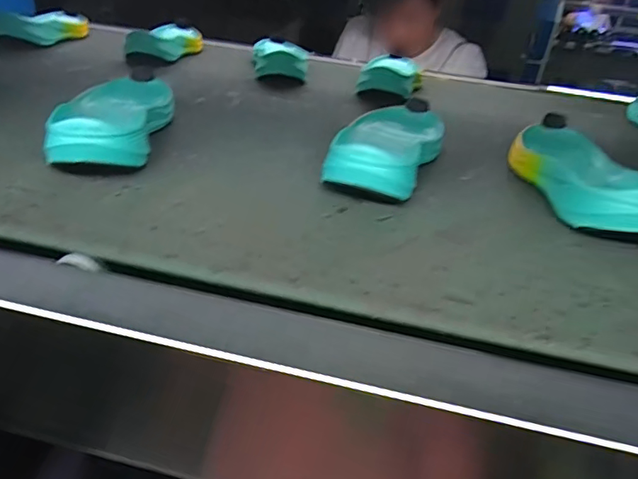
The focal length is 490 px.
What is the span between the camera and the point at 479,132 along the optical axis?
1.964 feet

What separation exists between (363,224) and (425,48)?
1.197 metres

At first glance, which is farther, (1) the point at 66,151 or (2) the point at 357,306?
(1) the point at 66,151

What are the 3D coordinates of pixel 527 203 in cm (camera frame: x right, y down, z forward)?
(17.5, -3.0, 42.7)

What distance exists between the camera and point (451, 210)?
40.0cm

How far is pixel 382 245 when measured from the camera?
33.4 centimetres

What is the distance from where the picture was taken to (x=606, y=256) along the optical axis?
358 mm

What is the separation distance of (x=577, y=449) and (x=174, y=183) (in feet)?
1.806

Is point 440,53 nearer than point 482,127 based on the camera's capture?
No

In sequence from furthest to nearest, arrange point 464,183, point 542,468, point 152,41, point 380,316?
1. point 152,41
2. point 542,468
3. point 464,183
4. point 380,316

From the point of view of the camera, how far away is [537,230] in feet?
1.244

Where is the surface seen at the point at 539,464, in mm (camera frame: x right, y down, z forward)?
(261, 267, 601)

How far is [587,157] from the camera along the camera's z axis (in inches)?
19.38

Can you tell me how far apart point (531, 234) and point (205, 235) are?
0.236 meters

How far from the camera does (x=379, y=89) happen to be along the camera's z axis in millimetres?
674

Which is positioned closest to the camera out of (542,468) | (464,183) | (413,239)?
(413,239)

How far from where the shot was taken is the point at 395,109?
1.794 ft

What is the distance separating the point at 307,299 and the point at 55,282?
0.444ft

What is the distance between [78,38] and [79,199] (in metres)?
0.638

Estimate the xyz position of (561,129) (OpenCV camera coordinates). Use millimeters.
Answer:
(261, -119, 549)

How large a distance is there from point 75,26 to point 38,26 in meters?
0.110

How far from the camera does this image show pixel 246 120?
547 millimetres

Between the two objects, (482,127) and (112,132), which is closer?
(112,132)
